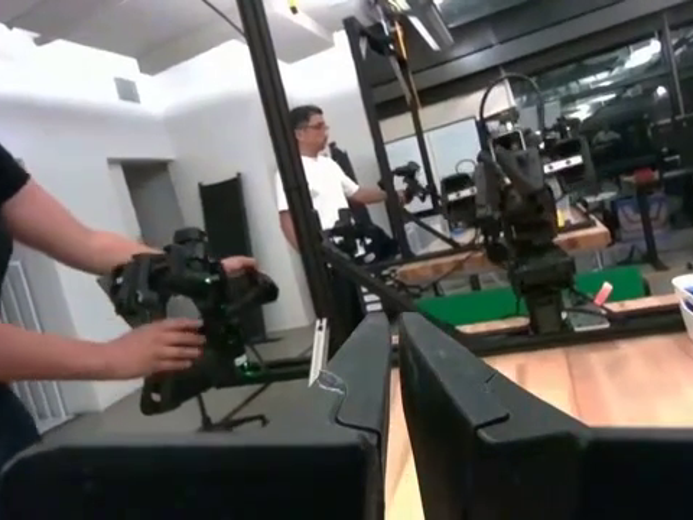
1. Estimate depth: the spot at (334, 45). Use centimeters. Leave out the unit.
403.8
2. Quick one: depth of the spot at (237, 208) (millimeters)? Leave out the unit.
4518
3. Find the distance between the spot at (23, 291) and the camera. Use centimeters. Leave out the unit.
389.0
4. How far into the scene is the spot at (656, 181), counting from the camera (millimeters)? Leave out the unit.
4043
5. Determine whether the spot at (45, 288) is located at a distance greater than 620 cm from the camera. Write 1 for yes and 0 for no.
0
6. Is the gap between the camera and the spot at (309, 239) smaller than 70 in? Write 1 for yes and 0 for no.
1
